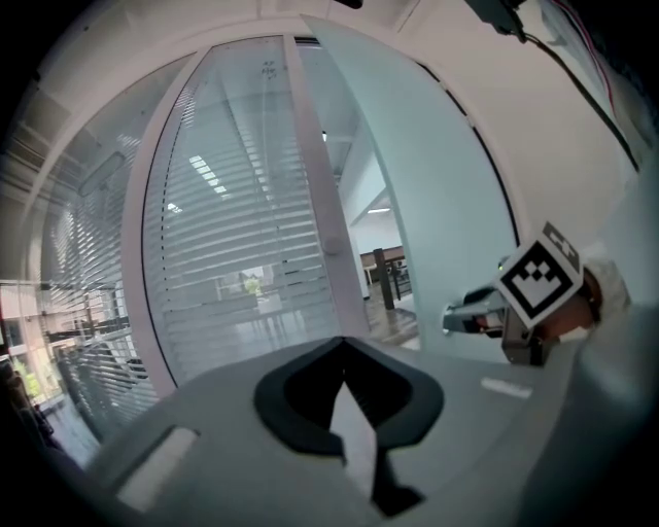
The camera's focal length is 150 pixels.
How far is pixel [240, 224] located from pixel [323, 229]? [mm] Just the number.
144
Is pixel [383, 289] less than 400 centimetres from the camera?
Yes
